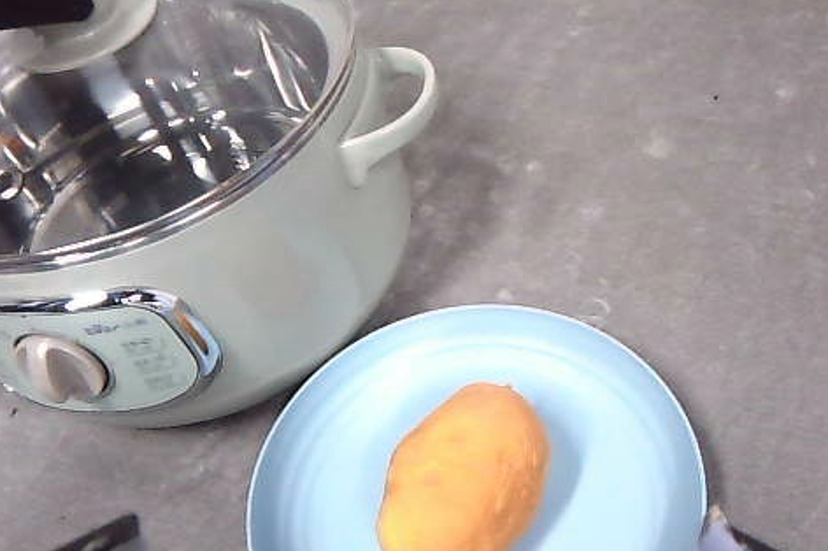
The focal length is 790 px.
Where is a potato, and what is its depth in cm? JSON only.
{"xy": [467, 472], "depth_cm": 31.1}
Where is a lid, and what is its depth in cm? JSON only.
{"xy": [49, 148], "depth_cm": 46.0}
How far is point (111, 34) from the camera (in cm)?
44.1
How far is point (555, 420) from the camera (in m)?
0.38
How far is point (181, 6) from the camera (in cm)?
43.7
